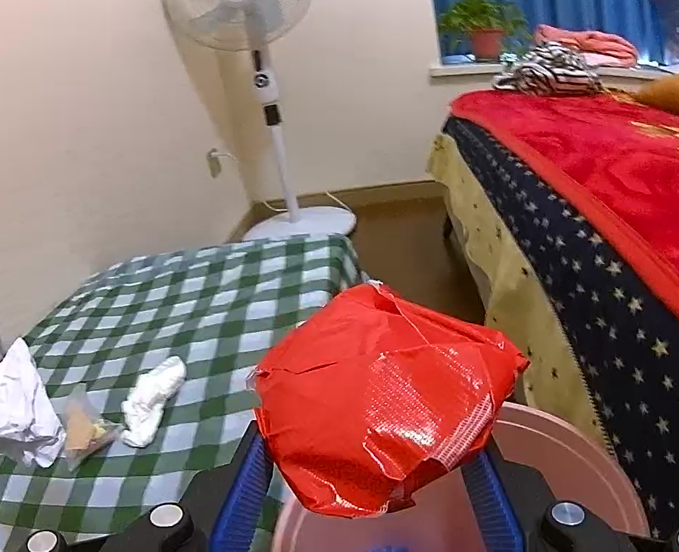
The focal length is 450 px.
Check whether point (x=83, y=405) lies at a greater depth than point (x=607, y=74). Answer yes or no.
no
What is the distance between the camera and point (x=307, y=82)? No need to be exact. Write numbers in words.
one hundred forty-nine centimetres
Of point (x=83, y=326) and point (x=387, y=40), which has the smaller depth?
point (x=83, y=326)
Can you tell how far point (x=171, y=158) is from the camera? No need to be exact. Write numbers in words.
one hundred thirteen centimetres
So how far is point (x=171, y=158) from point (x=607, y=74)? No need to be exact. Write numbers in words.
one hundred fifty-two centimetres
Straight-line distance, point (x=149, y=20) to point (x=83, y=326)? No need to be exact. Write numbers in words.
ninety centimetres
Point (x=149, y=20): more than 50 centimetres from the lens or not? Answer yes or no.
yes
